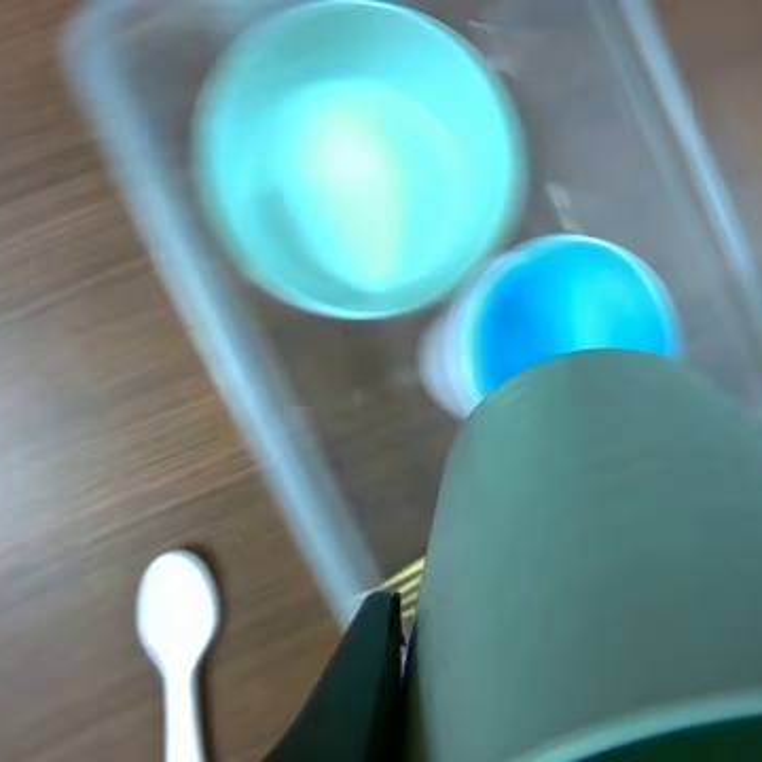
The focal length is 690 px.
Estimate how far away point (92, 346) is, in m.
0.31
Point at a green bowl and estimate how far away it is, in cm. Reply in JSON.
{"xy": [360, 138], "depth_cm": 30.7}
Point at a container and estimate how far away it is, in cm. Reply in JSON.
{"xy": [346, 430], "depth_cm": 32.6}
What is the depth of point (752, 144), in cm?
35.6
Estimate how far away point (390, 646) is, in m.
0.08
